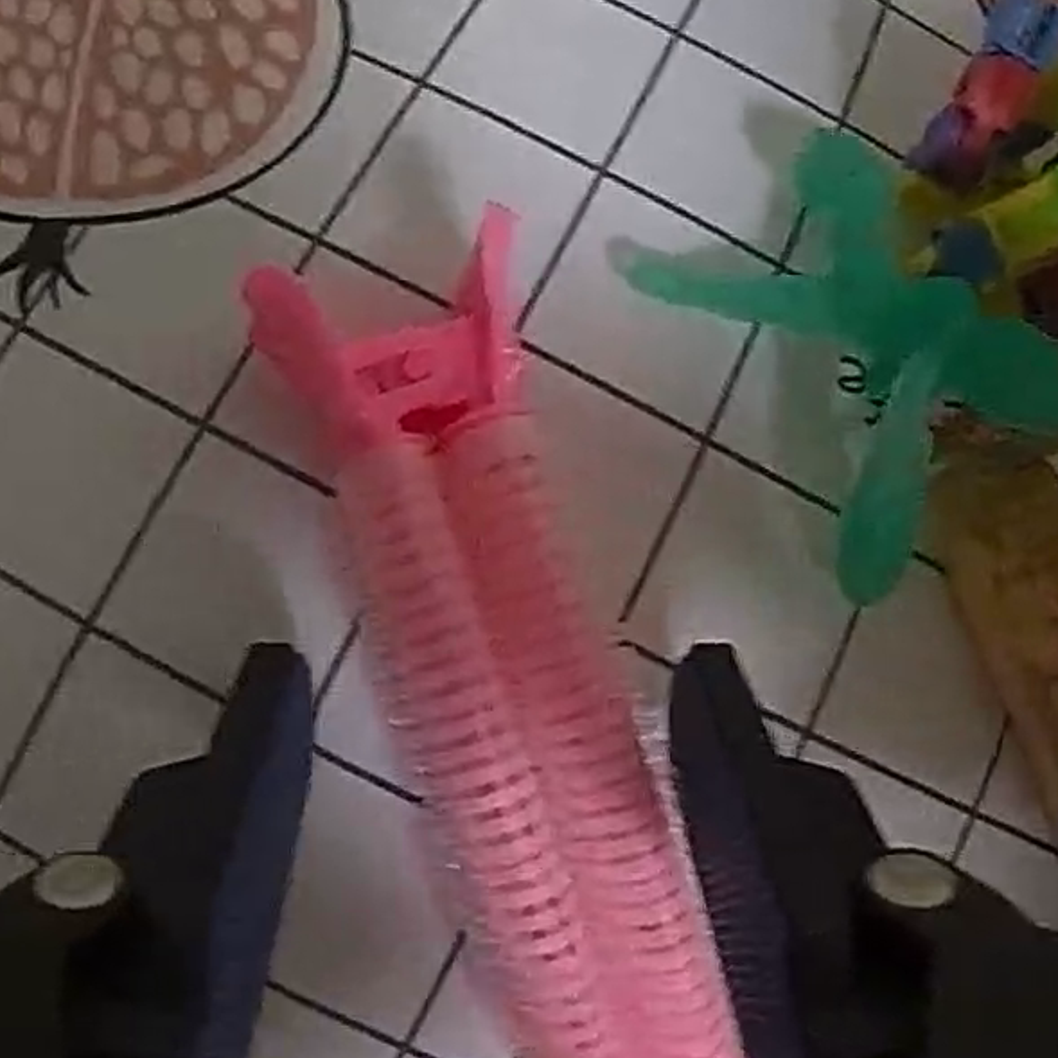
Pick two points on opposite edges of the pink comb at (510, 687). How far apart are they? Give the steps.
Physical size ≈ 2.5 cm
Edges: (390, 721), (614, 659)
Size in pixels = sqrt((614 - 390)^2 + (721 - 659)^2) = 232 px
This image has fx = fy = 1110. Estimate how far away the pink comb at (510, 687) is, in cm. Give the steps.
Distance from the camera = focal length * physical size / size in pixels = 1110 * 2.5 / 232 = 12.0 cm
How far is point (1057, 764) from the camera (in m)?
0.130
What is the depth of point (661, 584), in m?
0.139
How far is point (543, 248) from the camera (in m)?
0.150
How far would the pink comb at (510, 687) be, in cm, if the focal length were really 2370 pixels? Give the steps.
Distance from the camera = focal length * physical size / size in pixels = 2370 * 2.5 / 232 = 25.5 cm
